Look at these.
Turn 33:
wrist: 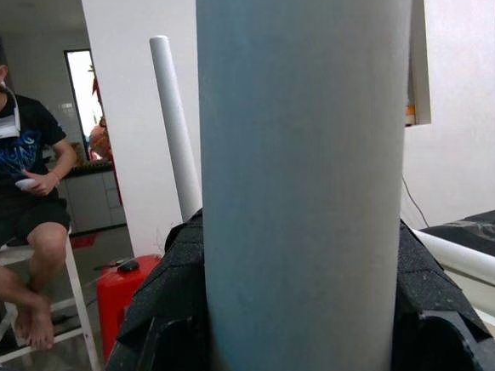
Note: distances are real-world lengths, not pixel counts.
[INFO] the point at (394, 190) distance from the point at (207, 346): 0.043 m.
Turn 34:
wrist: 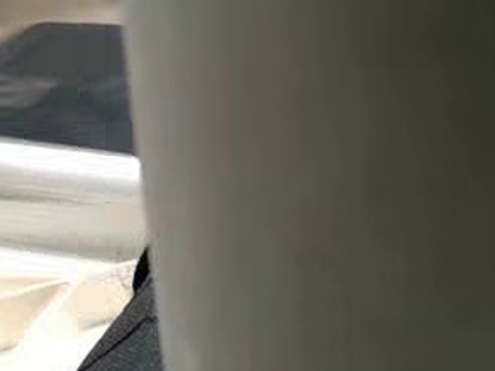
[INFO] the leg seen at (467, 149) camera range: 0.043 m.
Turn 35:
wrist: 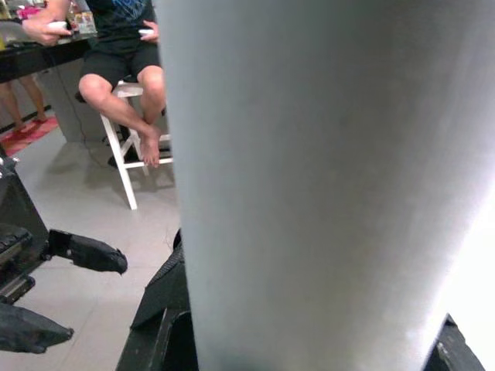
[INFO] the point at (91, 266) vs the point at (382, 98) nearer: The point at (382, 98).
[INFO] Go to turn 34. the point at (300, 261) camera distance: 0.051 m.
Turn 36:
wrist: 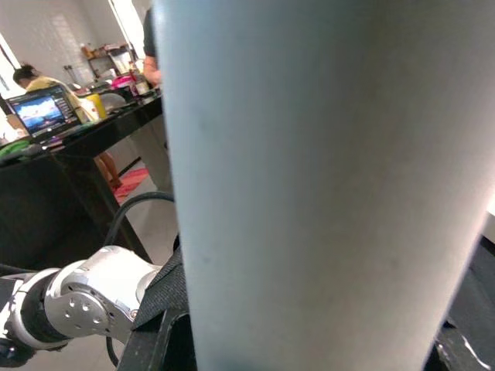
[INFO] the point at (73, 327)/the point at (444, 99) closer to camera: The point at (444, 99).
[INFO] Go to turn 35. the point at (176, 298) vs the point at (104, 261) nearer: The point at (176, 298).
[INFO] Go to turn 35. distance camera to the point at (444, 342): 0.061 m.
